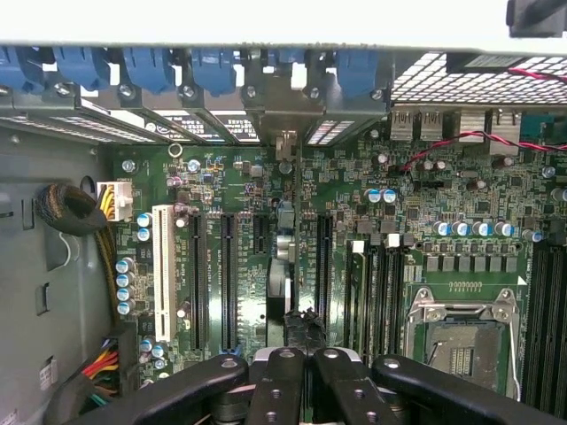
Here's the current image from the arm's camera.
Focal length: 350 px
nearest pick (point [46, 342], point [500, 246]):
point [46, 342]
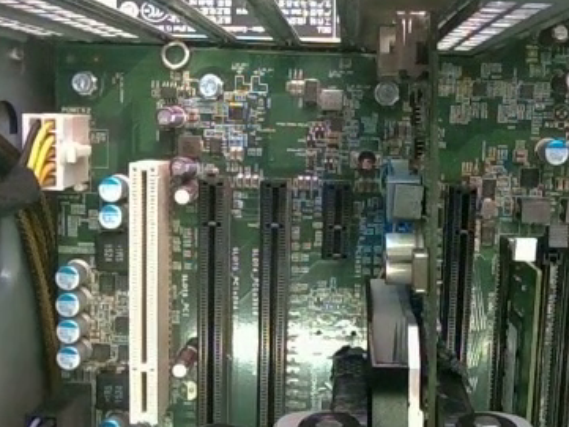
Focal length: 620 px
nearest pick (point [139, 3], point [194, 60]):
point [139, 3]
